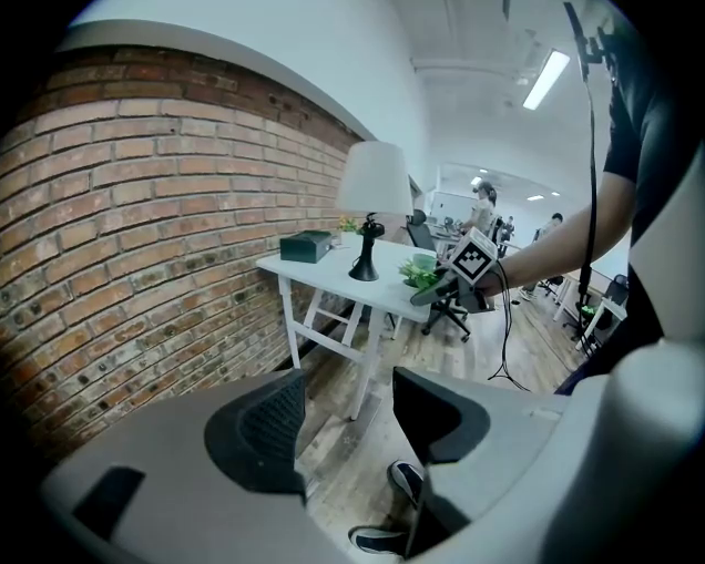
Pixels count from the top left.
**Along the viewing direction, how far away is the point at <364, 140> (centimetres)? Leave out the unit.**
97.1

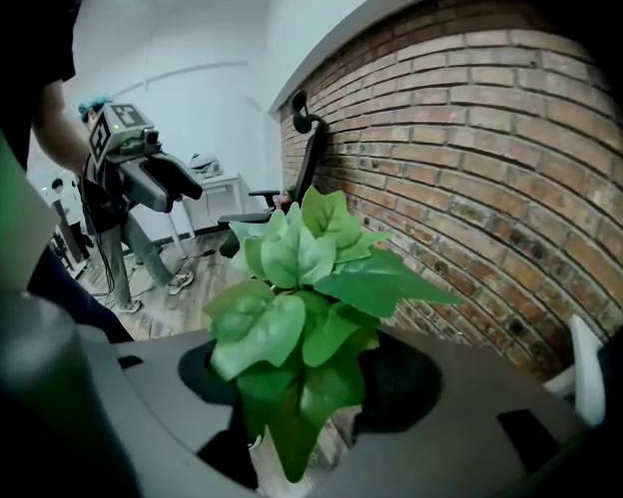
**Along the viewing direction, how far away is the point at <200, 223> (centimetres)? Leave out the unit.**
178.2

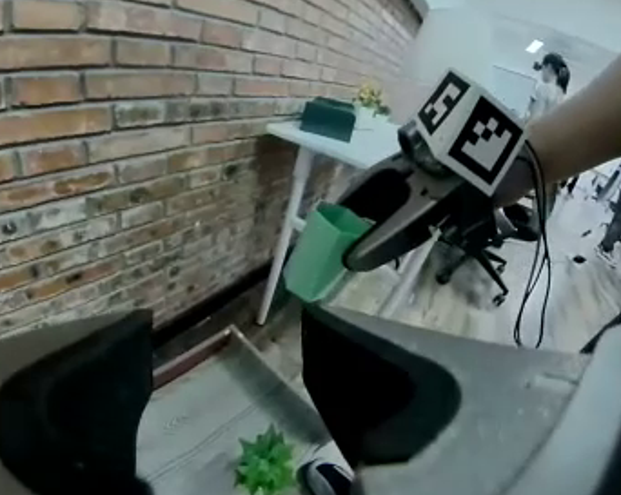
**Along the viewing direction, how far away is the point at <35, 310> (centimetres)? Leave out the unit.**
42.6

